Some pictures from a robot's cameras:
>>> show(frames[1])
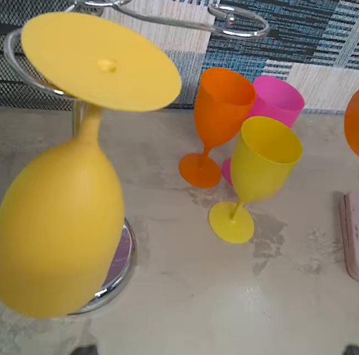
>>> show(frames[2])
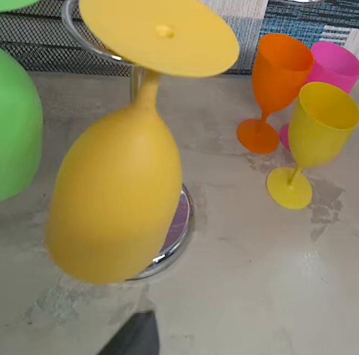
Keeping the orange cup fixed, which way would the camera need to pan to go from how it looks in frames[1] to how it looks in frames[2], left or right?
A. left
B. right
A. left
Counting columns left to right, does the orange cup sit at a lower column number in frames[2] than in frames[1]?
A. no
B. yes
A. no
